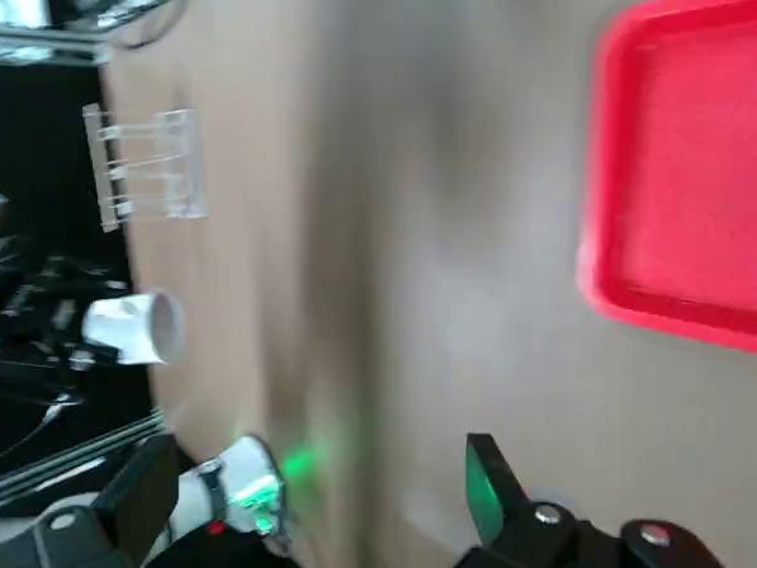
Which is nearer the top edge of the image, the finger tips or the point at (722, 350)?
the point at (722, 350)
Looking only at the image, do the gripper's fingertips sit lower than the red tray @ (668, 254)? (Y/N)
Y
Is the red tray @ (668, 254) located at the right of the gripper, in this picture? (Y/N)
Y
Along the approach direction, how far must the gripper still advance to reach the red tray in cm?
27.5 cm
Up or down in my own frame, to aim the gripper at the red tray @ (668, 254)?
up
